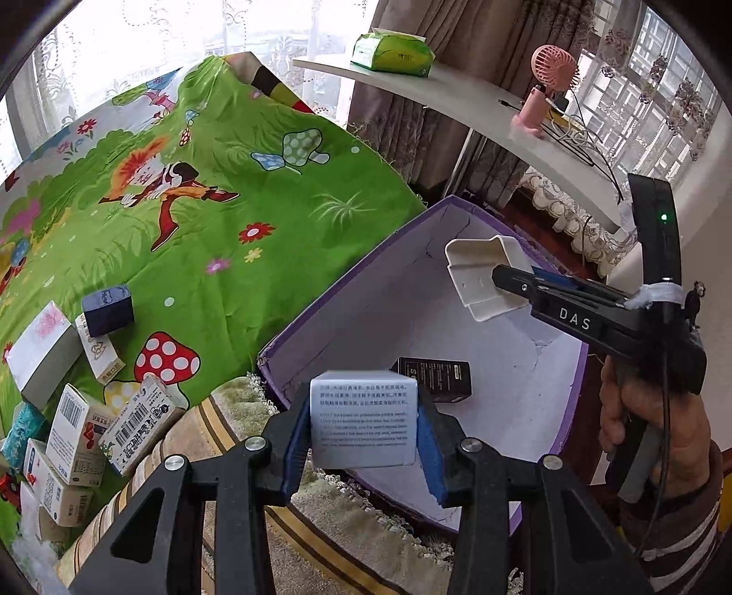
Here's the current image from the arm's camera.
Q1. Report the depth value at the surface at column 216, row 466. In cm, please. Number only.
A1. 6.8

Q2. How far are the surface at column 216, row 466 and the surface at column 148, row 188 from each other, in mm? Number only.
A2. 397

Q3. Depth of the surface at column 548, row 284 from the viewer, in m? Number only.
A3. 0.141

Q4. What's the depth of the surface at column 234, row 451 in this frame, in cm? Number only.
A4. 7.1

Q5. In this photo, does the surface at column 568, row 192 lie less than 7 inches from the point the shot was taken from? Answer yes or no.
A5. no

